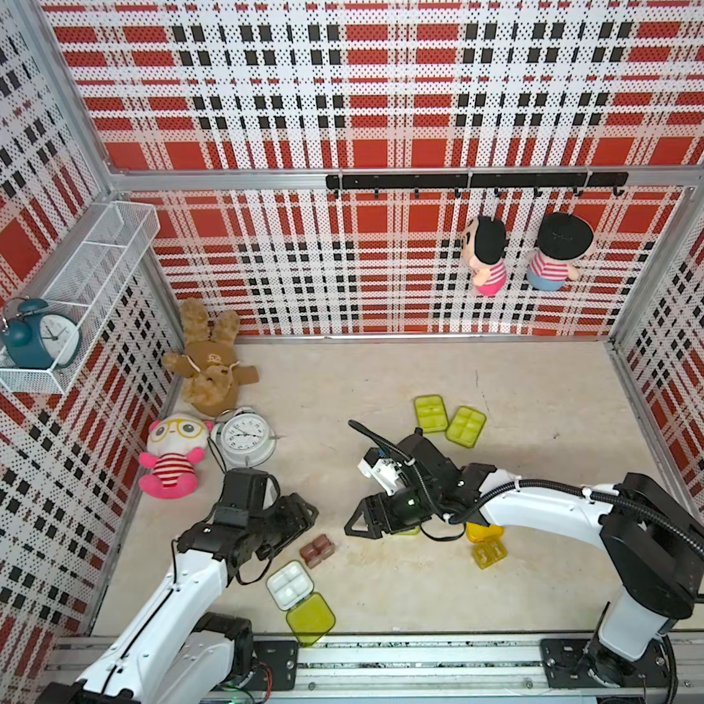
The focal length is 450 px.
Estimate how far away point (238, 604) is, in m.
0.815
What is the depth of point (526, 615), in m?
0.810
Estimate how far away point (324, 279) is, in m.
1.150
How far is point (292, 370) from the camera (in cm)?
116.1
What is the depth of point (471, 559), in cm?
86.3
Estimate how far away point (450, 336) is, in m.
1.308
